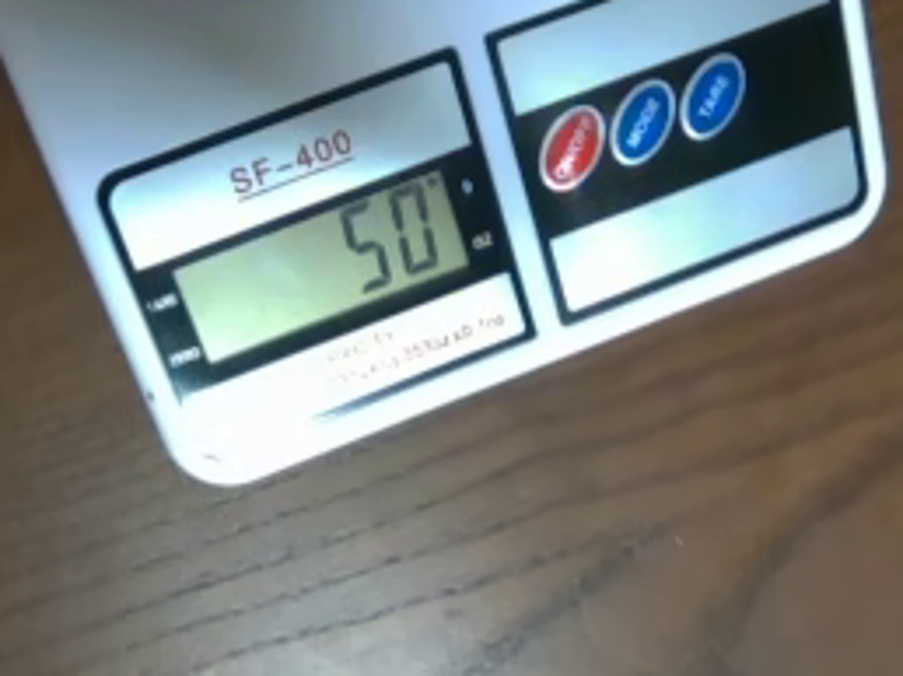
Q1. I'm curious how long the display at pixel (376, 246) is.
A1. 5.1 centimetres.

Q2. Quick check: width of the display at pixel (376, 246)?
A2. 1.8 centimetres.

